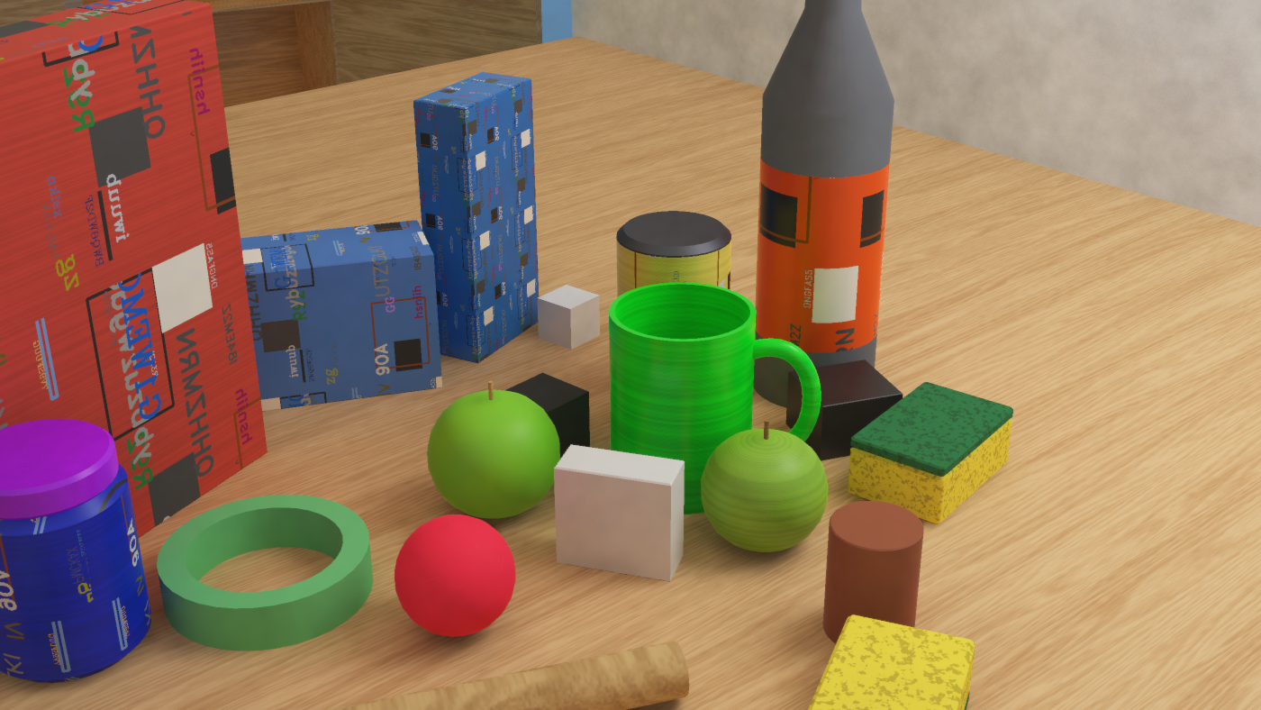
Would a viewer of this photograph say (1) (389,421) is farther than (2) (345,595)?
Yes

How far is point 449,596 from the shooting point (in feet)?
2.194

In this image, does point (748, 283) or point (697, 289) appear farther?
point (748, 283)

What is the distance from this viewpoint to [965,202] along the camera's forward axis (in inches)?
49.09

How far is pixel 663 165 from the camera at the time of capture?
1340 mm

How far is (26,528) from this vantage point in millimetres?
632

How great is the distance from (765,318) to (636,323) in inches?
4.36

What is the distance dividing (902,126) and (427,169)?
0.659 m

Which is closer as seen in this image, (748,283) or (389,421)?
(389,421)

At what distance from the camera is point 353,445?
0.870 m

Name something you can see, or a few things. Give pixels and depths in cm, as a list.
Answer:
- box [342, 314]: 89.7 cm

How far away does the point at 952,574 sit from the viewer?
0.746 meters

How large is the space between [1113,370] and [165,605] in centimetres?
59.8

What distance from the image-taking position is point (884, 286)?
1082 millimetres

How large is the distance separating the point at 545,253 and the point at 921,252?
29.1cm

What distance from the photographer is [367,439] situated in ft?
2.876

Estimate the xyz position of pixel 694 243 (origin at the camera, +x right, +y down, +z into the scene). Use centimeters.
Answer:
(3.6, -6.2, 82.6)

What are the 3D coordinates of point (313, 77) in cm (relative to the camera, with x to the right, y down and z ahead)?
(-52.1, -45.7, 243.5)
